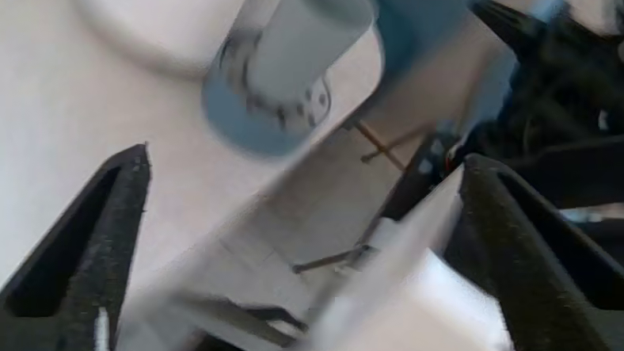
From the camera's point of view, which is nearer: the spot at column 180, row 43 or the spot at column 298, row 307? spot at column 180, row 43
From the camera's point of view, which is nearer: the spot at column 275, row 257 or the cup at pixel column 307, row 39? cup at pixel column 307, row 39
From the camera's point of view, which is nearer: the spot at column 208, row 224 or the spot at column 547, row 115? spot at column 208, row 224
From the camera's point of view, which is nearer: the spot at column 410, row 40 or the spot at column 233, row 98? spot at column 233, row 98
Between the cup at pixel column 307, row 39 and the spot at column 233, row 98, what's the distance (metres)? 0.098
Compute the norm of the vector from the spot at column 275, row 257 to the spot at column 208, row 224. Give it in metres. 0.884
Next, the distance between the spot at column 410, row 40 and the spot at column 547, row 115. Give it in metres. 0.854
